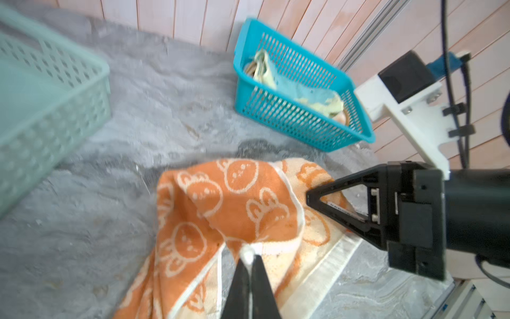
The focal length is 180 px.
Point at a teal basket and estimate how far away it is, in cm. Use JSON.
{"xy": [263, 104], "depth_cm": 37.0}
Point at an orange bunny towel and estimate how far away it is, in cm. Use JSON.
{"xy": [234, 203], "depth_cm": 21.2}
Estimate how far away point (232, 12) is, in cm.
46.4
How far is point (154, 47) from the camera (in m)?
0.411
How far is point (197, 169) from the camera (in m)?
0.233
